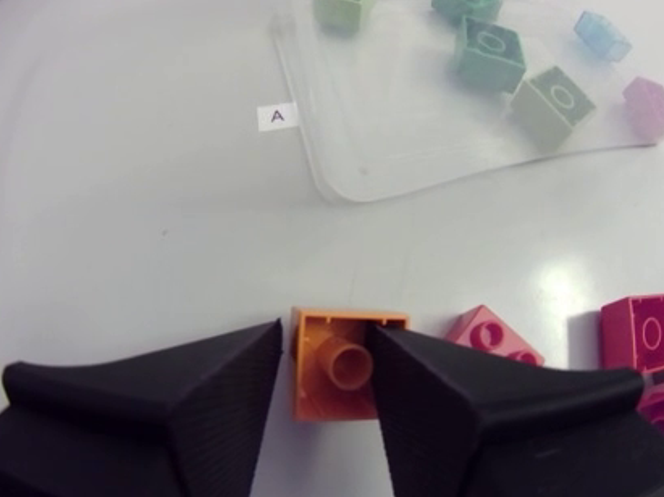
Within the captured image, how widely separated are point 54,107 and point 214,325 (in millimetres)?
175

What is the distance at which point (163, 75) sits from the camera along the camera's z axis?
16.8cm

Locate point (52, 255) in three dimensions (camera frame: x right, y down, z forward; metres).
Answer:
(-0.129, 0.005, 0.134)

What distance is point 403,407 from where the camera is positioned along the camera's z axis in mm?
72

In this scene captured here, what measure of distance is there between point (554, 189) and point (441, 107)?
6.6 cm

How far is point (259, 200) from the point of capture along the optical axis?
0.467 feet

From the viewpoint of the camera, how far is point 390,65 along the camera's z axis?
16.7cm

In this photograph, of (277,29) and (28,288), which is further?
(277,29)

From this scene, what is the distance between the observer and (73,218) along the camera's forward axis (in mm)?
140

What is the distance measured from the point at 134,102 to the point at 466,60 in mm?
167

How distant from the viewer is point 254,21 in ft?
0.596

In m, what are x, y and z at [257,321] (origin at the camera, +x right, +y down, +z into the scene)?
(-0.026, 0.026, 0.127)

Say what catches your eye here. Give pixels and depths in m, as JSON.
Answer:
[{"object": "small label", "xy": [277, 115], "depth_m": 0.157}, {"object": "orange brick", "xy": [341, 371], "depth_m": 0.097}]

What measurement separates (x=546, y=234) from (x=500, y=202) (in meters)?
0.026

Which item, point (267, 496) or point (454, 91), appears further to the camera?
point (454, 91)

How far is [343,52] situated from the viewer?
17.0 cm

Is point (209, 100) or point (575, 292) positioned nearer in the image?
point (575, 292)

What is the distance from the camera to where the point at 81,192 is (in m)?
0.145
